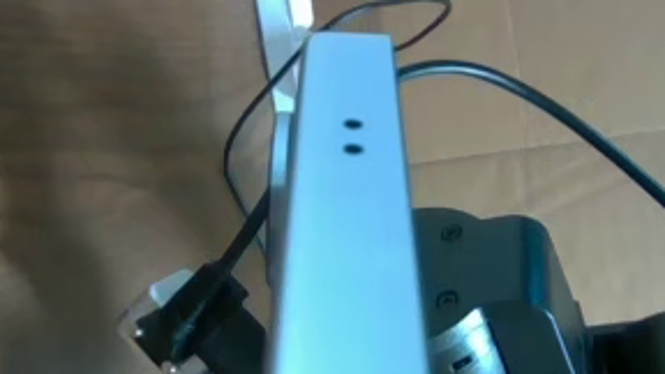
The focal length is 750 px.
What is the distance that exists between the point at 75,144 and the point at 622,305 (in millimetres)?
795

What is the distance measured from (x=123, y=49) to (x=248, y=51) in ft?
0.596

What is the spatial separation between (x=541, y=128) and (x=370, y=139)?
90.5 centimetres

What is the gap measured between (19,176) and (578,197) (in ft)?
2.576

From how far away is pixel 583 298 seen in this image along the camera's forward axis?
0.972 metres

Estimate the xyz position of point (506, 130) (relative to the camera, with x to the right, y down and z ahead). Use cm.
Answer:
(22.4, -7.2, 98.3)

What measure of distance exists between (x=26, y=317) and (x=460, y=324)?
0.203 metres

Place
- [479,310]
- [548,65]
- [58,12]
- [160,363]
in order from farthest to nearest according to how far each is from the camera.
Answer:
[548,65] > [58,12] > [160,363] > [479,310]

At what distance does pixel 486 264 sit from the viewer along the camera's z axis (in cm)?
20.9

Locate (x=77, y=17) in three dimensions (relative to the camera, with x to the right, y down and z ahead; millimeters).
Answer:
(-129, -86, 378)

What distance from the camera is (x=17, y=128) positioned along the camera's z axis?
323mm

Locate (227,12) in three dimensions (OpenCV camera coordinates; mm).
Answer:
(-78, -128, 558)

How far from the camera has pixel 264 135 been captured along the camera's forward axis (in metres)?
0.597

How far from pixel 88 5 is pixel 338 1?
1.598 feet

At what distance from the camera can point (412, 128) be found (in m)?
1.019

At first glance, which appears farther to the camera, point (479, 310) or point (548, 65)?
point (548, 65)

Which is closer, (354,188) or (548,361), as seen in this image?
(354,188)

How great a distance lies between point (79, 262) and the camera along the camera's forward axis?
0.352 metres

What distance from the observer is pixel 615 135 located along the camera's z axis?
94.0 cm

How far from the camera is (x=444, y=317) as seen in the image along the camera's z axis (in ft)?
0.646

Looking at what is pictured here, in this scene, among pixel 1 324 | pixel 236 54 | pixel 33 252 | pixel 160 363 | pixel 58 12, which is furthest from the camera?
pixel 236 54

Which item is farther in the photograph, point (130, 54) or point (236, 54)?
point (236, 54)

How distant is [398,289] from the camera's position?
0.271 ft
